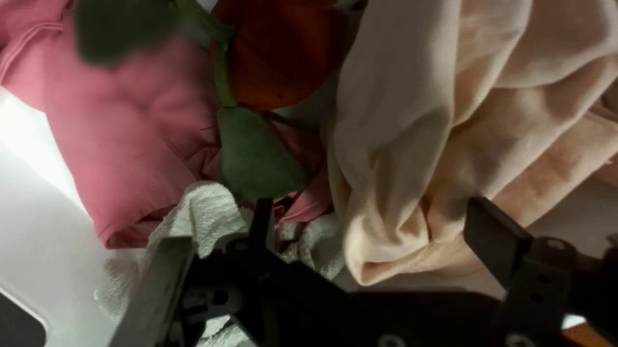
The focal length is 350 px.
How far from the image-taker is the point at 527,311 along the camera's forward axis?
0.079 m

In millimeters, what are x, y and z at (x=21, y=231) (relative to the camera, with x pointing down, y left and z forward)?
(43, 220, 271)

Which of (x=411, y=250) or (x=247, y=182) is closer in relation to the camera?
(x=411, y=250)

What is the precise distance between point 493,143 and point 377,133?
47mm

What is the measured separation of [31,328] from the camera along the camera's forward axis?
25.7 cm

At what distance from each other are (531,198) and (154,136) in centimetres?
24.4

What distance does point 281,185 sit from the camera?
9.66 inches

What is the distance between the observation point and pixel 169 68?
25.0 centimetres

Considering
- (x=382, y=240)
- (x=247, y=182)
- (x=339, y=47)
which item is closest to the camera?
(x=382, y=240)

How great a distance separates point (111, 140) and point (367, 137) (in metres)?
0.204

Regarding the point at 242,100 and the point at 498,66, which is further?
the point at 242,100

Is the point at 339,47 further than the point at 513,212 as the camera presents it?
Yes

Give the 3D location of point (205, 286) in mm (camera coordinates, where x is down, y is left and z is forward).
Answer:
(35, 32, 110)

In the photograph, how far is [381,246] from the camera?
0.559 feet

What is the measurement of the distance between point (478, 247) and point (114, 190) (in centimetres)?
26.6

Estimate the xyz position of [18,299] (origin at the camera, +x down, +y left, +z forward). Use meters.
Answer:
(0.088, 0.206, 0.251)

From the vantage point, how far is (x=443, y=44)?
124 mm

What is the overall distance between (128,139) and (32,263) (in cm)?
11.9

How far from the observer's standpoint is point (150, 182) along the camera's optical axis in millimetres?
279

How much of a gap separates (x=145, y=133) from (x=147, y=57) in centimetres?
5.5

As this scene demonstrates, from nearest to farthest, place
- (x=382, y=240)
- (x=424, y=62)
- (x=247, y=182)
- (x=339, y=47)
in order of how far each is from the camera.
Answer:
1. (x=424, y=62)
2. (x=382, y=240)
3. (x=339, y=47)
4. (x=247, y=182)

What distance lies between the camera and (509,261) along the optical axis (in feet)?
0.423

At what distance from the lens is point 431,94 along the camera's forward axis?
131 millimetres
